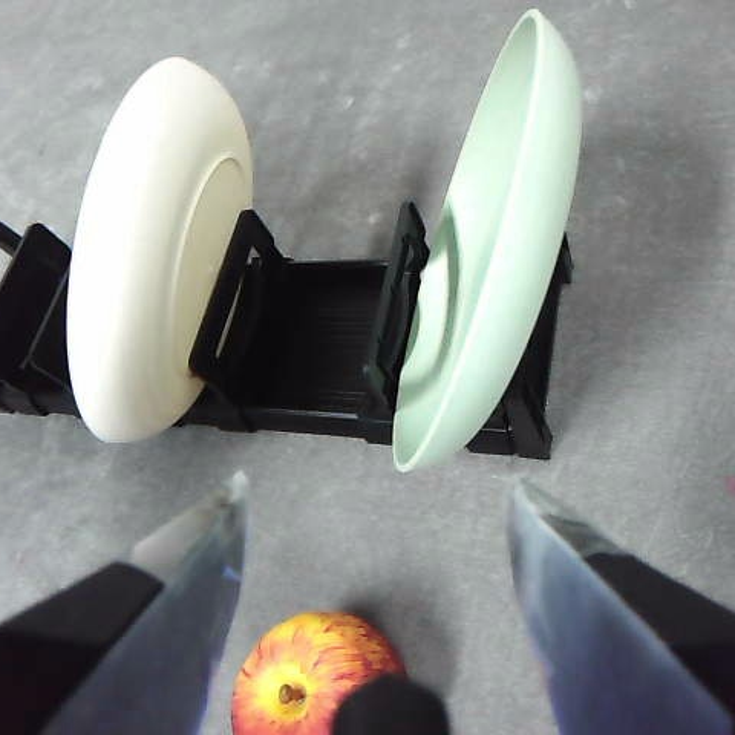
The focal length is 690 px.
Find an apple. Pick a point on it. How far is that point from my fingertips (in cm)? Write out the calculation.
Where the fingertips would meet: pixel (379, 498), depth ≈ 13.4 cm
Apple: pixel (314, 674), depth ≈ 27.7 cm
Forward = object depth − fingertip depth = 27.7 − 13.4 = 14.3 cm
Right of the fingertips ≈ -2.6 cm
Down from the fingertips ≈ 9.8 cm
Total distance = √(forward² + right² + down²) = √(14.3² + (-2.6)² + 9.8²) = 17.5 cm
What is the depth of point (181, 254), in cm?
30.6
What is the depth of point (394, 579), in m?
0.348
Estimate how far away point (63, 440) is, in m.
0.468
